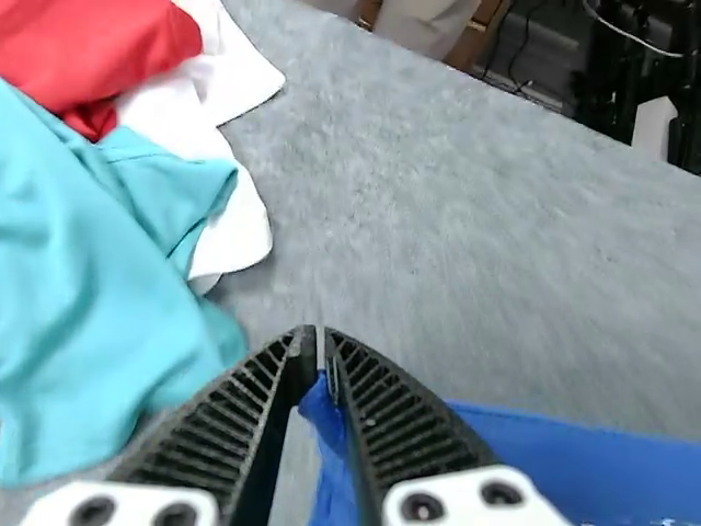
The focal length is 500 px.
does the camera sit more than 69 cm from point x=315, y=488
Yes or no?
no
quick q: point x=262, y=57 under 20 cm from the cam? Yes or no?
no
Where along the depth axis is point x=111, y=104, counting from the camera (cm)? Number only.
32.9
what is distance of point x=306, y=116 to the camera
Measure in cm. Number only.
34.6
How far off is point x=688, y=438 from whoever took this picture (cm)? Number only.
30.5
